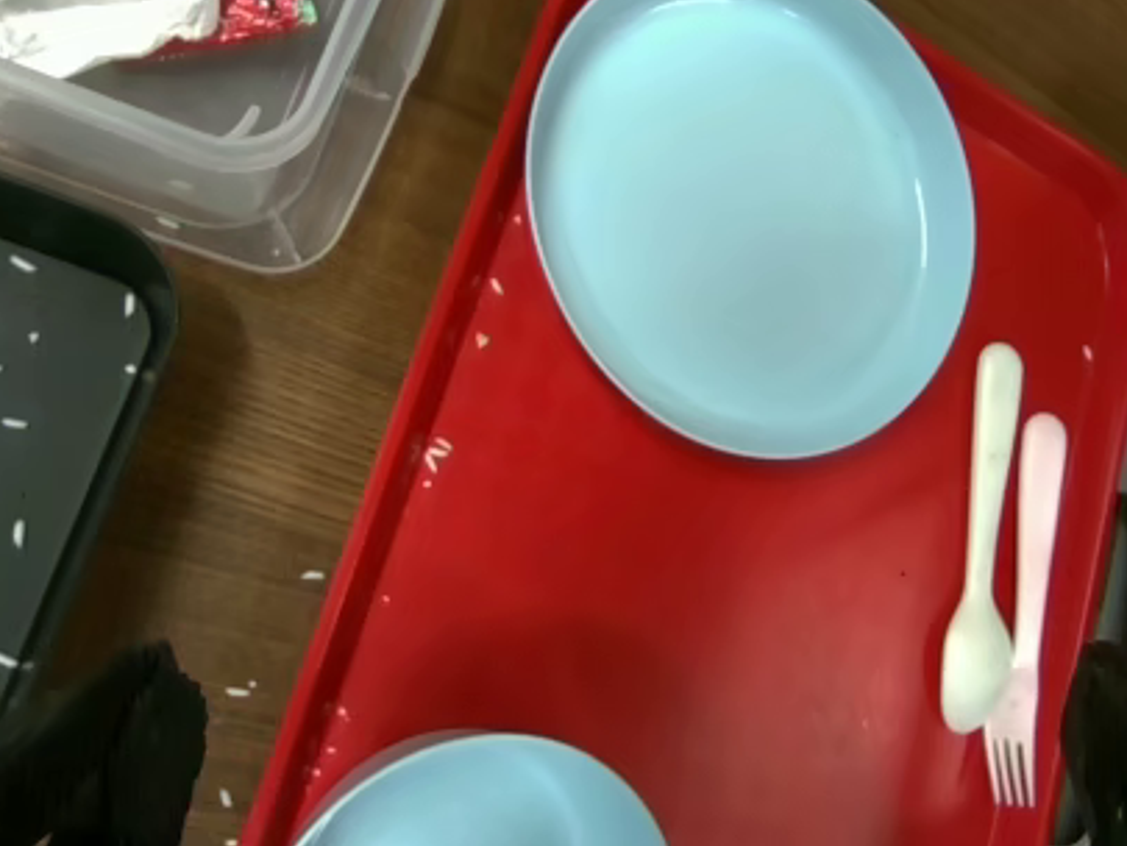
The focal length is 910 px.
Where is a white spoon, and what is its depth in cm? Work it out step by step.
Pixel: (975, 655)
Edge pixels: (967, 734), (1013, 353)
Size in pixels = sqrt((1013 - 967)^2 + (734 - 353)^2) = 384 px
Actual size ≈ 15.7 cm
Distance = focal length * actual size / size in pixels = 910 * 15.7 / 384 = 37.2 cm
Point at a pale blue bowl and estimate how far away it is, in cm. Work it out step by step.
Pixel: (493, 800)
Edge pixels: (324, 801), (641, 801)
Size in pixels = 641 - 324 = 317 px
Actual size ≈ 8.8 cm
Distance = focal length * actual size / size in pixels = 910 * 8.8 / 317 = 25.3 cm
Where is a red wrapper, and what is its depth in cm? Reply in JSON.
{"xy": [271, 6], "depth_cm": 25.8}
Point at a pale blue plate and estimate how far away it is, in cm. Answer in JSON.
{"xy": [752, 185], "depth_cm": 34.2}
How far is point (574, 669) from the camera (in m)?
0.30
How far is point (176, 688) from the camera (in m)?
0.09
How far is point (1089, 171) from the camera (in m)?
0.41
